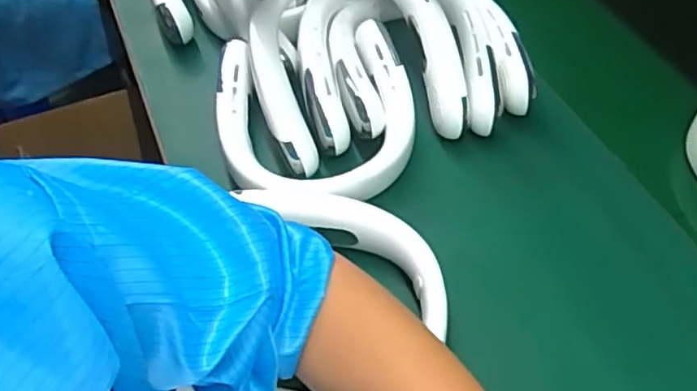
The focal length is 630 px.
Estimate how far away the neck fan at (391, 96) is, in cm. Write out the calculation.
Endpoints: (214, 114), (414, 114)
Actual span ≈ 18.8 cm
Span in the image = 414 − 214 = 200 px
Depth = focal length × actual span / span in the image = 630 × 18.8 / 200 = 59.2 cm
